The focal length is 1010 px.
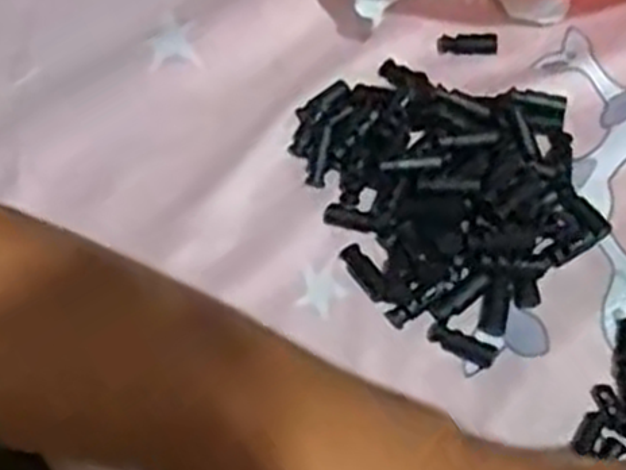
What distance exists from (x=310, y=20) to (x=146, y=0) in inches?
3.09

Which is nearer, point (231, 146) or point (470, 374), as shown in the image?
point (470, 374)

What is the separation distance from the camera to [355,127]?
0.409m

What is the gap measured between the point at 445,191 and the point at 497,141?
0.108 feet

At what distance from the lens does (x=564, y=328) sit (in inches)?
14.69

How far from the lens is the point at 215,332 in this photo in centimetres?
29.3

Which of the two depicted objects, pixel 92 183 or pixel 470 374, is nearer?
pixel 470 374

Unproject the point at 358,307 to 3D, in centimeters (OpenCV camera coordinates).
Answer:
(1.8, 2.8, 39.2)

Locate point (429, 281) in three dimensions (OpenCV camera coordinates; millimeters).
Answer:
(44, 18, 383)

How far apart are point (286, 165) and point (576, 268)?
12.7cm

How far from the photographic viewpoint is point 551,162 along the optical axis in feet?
1.322

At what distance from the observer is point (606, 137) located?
413 millimetres

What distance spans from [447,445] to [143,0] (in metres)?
0.283

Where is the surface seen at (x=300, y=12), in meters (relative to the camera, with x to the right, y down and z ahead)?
(-0.005, -0.100, 0.457)

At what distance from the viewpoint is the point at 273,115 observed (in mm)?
434

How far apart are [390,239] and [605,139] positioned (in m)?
0.101

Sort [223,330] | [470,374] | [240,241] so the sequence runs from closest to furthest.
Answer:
[223,330], [470,374], [240,241]

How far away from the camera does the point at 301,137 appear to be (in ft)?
1.399

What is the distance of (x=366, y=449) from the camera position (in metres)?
0.268

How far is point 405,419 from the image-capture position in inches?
11.00

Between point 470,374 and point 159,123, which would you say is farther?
point 159,123

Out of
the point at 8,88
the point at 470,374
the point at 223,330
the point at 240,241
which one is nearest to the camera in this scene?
the point at 223,330

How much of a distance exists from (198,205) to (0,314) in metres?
0.129
